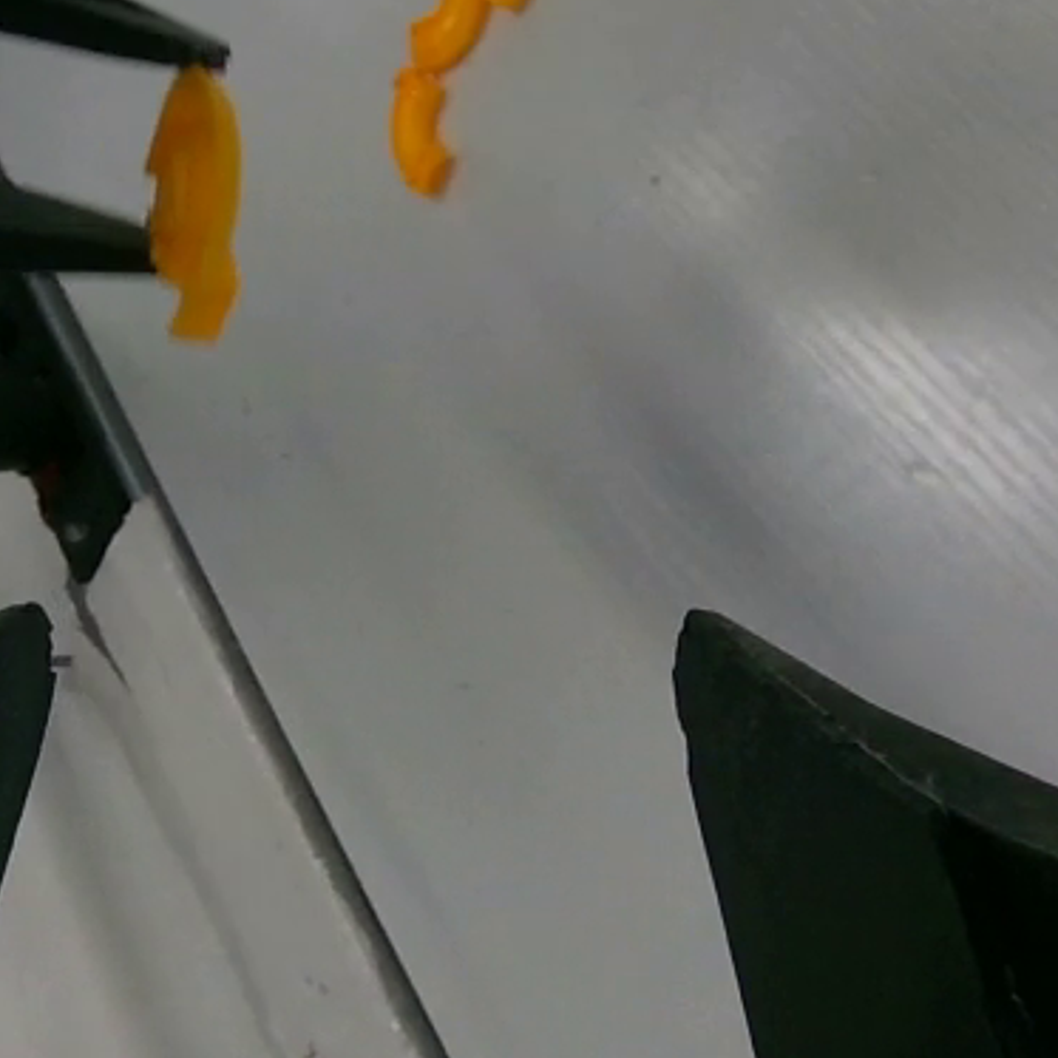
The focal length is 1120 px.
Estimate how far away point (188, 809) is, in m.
0.547
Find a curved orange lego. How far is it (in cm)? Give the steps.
Pixel: (191, 160)
Opposite edges: (192, 69), (192, 338)
Size in the image = 338 - 69 = 269 px
Actual size: about 5.0 cm
Depth = focal length * actual size / size in the image = 1120 * 5.0 / 269 = 20.8 cm
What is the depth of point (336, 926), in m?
0.451
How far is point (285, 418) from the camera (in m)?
0.459
